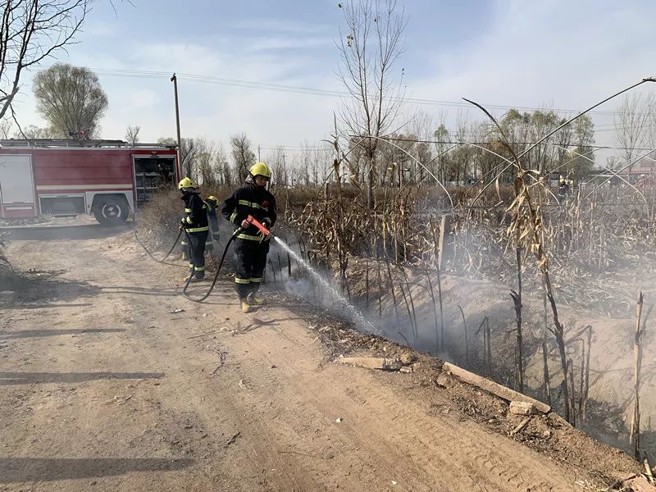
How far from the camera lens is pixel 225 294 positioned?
21.7ft

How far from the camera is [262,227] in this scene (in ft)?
18.0

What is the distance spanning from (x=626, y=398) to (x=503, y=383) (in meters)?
1.21

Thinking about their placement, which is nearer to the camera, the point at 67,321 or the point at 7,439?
the point at 7,439

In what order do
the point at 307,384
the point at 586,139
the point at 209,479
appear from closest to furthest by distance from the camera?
the point at 209,479
the point at 307,384
the point at 586,139

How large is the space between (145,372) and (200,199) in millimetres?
3928

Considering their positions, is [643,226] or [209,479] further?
[643,226]

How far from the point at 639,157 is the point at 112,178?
16.2 m

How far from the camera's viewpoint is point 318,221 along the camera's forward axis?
7656 millimetres

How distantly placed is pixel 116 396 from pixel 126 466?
3.31 feet

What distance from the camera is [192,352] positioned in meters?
4.39

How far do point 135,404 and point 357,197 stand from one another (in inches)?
241

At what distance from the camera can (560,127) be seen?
3.75 metres

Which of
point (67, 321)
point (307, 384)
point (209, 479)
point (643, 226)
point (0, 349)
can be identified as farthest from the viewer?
point (643, 226)

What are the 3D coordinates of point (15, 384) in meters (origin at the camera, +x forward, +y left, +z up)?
(3.64, 2.65, -1.18)

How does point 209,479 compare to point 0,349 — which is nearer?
point 209,479

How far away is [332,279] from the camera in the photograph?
8.02 metres

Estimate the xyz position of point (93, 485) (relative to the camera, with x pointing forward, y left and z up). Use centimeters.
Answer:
(244, 133, -136)

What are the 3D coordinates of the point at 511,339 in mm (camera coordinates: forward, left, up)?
(5324, -2267, -1151)

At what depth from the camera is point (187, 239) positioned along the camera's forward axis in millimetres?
8469

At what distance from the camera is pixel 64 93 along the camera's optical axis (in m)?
40.7

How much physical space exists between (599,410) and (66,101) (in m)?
48.1

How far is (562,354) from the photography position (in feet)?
11.0
